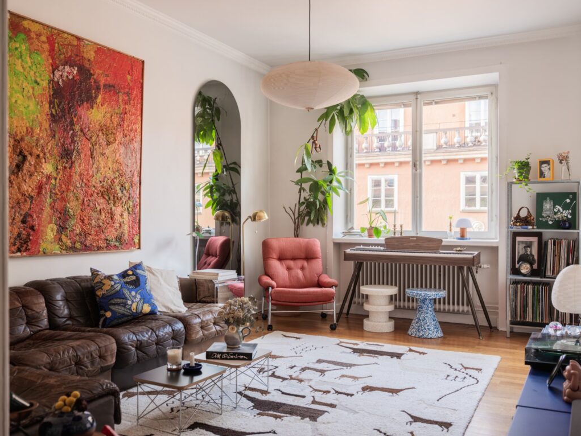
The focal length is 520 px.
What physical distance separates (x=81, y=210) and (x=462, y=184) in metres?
4.13

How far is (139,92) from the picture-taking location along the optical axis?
180 inches

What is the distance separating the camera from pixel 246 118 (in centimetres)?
615

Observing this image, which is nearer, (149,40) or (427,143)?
(149,40)

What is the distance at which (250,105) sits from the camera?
20.5ft

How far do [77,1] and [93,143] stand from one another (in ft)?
3.52

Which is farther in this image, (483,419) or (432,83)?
(432,83)

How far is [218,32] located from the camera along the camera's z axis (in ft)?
17.3

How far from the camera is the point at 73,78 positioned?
156 inches

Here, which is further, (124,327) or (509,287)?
(509,287)

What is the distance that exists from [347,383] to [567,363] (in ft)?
4.75

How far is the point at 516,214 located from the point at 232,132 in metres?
3.10

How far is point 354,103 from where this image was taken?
5993mm

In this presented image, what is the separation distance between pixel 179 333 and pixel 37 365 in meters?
1.16

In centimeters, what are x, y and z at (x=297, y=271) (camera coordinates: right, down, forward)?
(8, 60, 590)

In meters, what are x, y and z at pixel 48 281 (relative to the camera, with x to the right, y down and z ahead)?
(-1.66, 0.44, 3.60)

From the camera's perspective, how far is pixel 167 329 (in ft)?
12.2

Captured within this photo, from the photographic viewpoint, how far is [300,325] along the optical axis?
5.73 meters

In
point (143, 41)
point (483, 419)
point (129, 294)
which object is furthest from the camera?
point (143, 41)

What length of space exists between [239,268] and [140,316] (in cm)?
201

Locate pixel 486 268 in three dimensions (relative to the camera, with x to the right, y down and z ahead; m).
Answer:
(2.14, 0.55, 5.72)

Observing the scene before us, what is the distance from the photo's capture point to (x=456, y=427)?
2.89 metres

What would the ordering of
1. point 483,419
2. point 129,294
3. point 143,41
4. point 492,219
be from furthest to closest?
point 492,219
point 143,41
point 129,294
point 483,419
